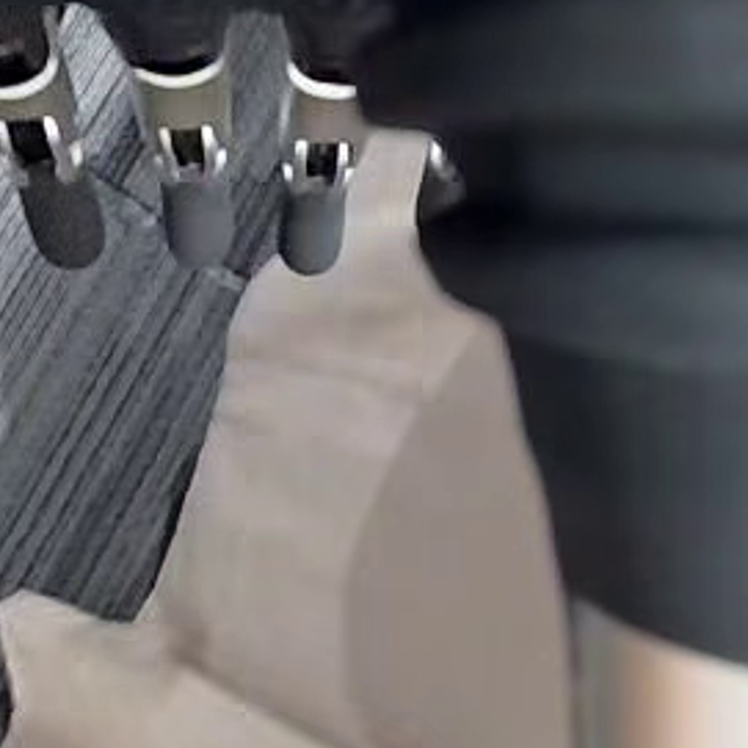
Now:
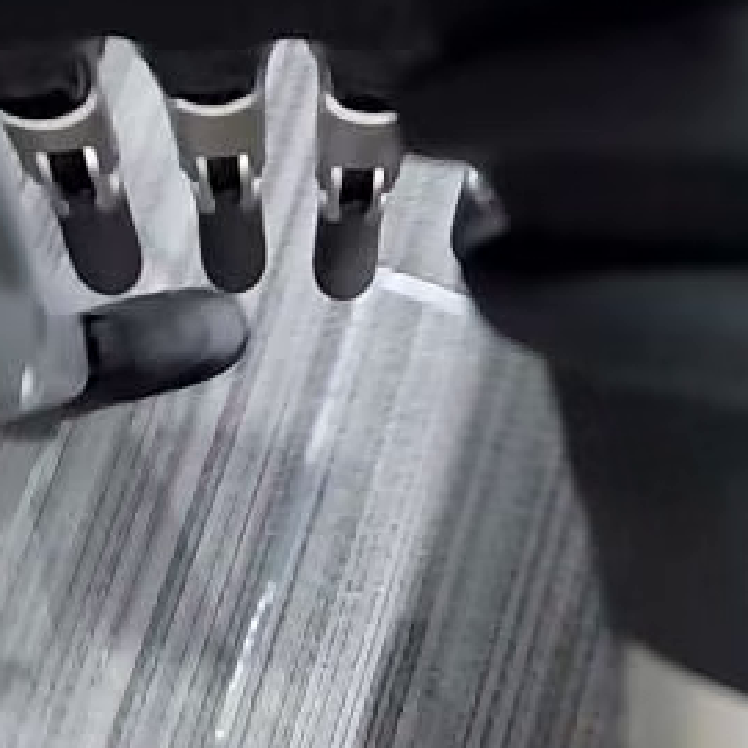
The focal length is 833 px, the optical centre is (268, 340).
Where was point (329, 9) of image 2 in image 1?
on the gripper
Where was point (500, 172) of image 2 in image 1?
on the gripper
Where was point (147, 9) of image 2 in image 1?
on the gripper
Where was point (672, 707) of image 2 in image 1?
on the gripper
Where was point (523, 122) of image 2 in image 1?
on the gripper
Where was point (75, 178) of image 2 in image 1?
on the gripper
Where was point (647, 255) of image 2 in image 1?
on the gripper
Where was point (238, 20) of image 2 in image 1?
on the gripper
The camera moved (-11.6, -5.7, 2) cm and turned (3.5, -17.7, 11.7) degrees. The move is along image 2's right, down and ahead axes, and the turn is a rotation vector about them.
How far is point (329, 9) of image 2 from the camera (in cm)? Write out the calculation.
Match in image 1: it moves with the camera, so can't triangulate
Depth by eye: about 7.7 cm
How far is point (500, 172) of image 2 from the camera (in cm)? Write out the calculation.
Match in image 1: it moves with the camera, so can't triangulate
Depth by eye: about 6.5 cm
